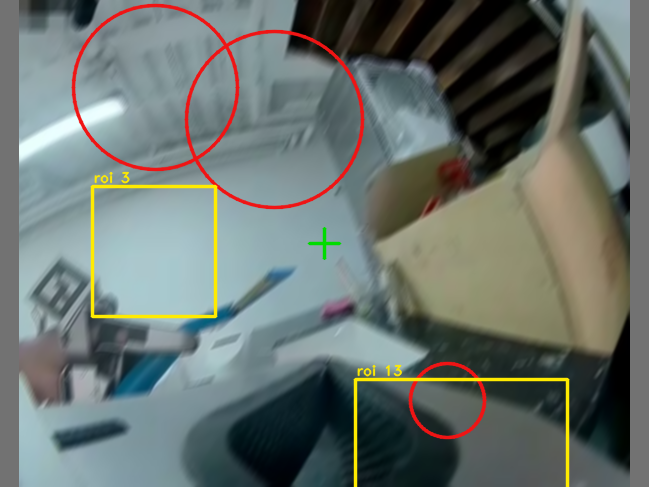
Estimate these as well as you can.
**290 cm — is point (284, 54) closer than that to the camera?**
yes

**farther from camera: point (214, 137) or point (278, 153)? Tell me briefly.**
Point (278, 153), by depth.

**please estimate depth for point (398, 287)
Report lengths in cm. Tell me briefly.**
Around 61 cm.

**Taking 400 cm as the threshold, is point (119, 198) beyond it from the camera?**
no

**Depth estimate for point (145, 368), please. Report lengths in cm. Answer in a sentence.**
The camera is 20 cm from point (145, 368).

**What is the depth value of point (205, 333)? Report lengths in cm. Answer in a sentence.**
It's roughly 219 cm from the lens.

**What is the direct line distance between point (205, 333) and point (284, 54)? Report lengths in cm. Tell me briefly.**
About 275 cm.

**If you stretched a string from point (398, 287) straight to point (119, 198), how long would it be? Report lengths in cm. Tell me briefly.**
Best guess: 311 cm.

